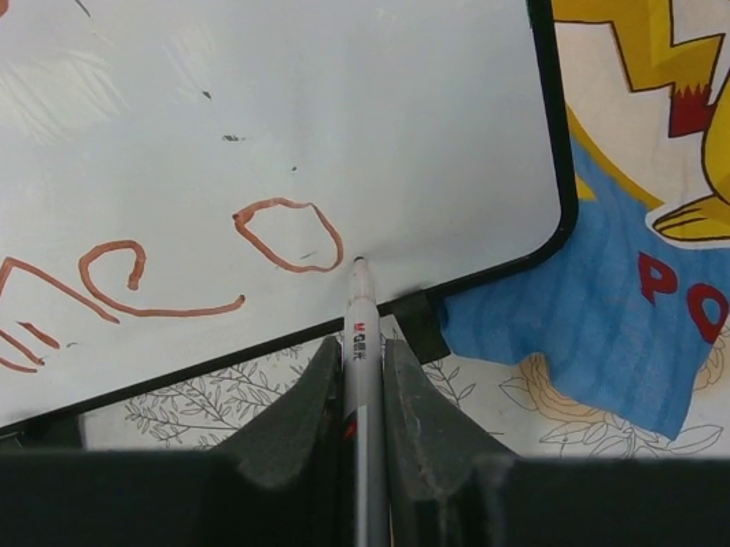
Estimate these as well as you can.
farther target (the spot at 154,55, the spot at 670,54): the spot at 670,54
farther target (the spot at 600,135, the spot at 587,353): the spot at 600,135
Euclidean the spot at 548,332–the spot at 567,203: 4.2 cm
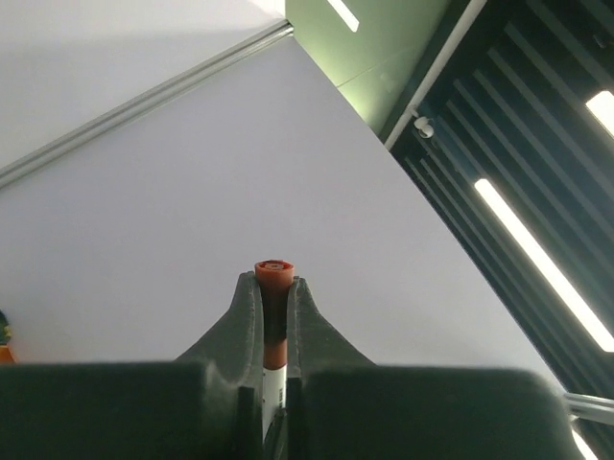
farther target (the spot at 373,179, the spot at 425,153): the spot at 425,153
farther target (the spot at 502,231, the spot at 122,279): the spot at 502,231
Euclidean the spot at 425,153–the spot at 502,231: 71.0 cm
